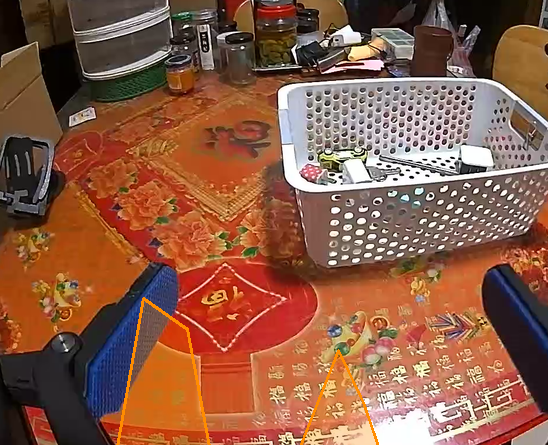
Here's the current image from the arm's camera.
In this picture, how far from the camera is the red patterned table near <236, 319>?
~34.7 cm

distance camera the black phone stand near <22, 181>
~45.2 cm

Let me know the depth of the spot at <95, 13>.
~60.4 cm

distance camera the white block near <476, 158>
~42.6 cm

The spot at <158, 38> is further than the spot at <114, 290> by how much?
~34.0 cm

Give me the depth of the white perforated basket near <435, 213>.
~30.5 cm

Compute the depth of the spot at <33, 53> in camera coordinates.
~50.2 cm

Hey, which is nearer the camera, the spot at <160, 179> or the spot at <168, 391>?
the spot at <168, 391>

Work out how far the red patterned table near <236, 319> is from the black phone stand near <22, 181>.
~39.2 cm

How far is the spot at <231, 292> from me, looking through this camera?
~37.0 cm

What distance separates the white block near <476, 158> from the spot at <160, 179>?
~45.4 cm

